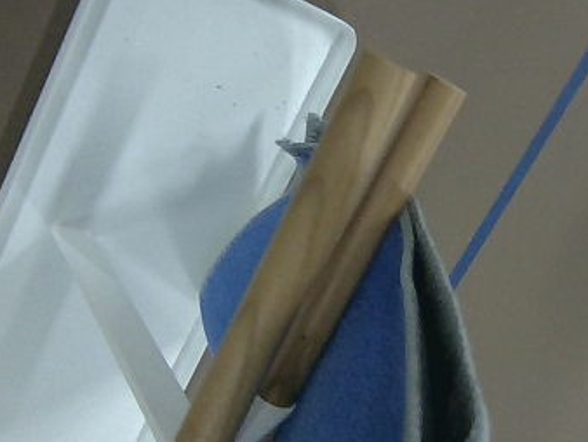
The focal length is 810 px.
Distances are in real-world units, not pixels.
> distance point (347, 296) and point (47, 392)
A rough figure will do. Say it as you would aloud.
One hundred ninety-five millimetres
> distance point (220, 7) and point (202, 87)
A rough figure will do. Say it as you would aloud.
Thirty-two millimetres
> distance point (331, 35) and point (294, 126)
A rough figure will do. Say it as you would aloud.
Forty-two millimetres
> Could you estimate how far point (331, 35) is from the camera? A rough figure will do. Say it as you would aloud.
Three hundred thirty-four millimetres
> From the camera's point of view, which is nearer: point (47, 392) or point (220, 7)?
Point (220, 7)
